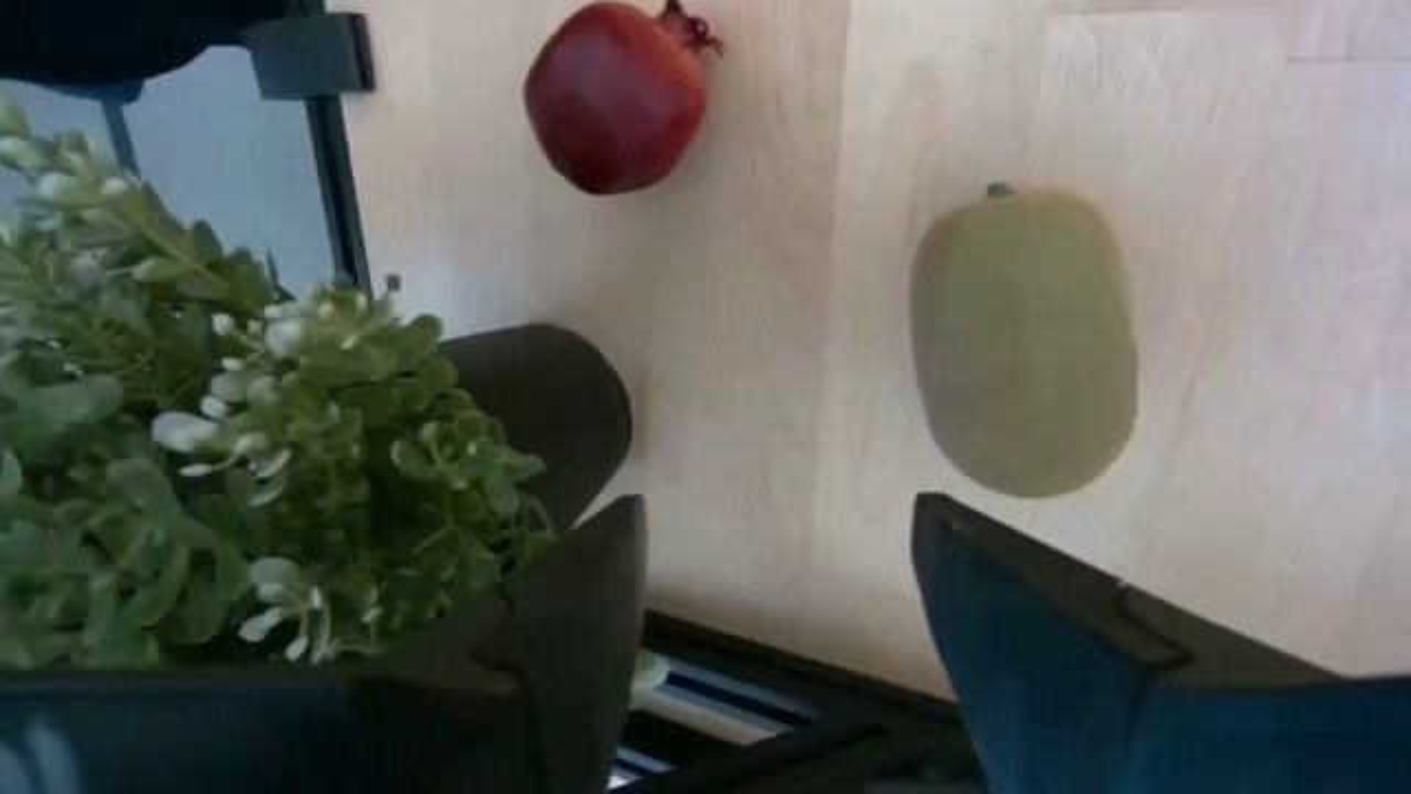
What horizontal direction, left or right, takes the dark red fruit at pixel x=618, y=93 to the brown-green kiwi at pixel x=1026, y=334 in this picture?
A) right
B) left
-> A
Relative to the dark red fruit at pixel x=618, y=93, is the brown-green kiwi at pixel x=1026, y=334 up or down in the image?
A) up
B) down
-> B
